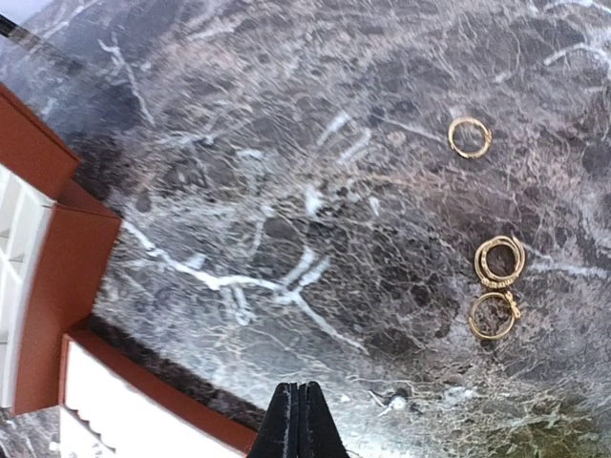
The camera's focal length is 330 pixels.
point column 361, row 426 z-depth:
140 mm
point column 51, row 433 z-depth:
211 mm
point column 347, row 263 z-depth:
155 mm
